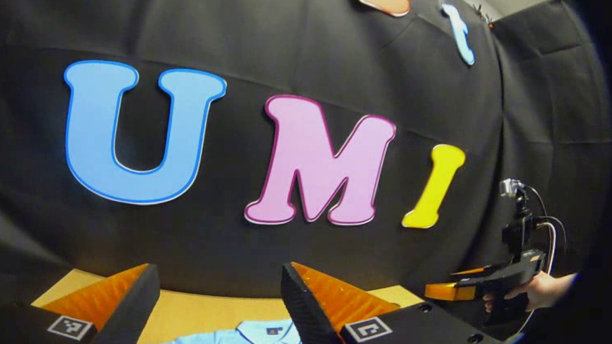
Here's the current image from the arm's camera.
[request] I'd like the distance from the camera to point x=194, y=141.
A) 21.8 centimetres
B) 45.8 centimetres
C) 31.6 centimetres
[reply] B
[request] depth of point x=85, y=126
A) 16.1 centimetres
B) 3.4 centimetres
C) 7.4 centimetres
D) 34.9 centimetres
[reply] D
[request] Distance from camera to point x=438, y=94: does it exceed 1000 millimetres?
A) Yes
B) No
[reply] B
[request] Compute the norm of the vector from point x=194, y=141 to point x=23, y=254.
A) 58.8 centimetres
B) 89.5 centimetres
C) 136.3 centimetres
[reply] A
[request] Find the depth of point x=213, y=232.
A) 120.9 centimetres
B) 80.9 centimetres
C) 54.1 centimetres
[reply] C
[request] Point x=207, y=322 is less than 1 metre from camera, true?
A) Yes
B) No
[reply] A
